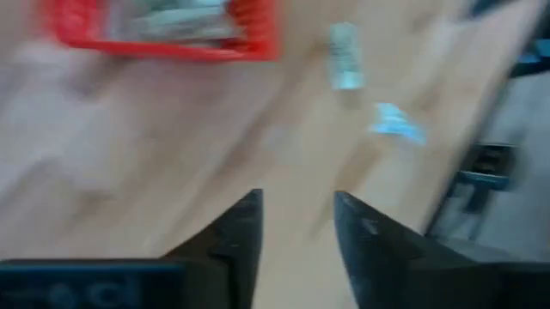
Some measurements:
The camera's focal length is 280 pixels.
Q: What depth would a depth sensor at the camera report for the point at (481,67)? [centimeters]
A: 34.6 cm
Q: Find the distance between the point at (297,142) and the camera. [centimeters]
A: 23.9 cm
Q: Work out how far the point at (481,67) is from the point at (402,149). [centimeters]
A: 17.2 cm
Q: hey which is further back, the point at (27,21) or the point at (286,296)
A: the point at (286,296)
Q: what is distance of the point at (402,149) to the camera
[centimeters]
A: 29.2 cm
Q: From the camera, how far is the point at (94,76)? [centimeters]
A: 17.6 cm
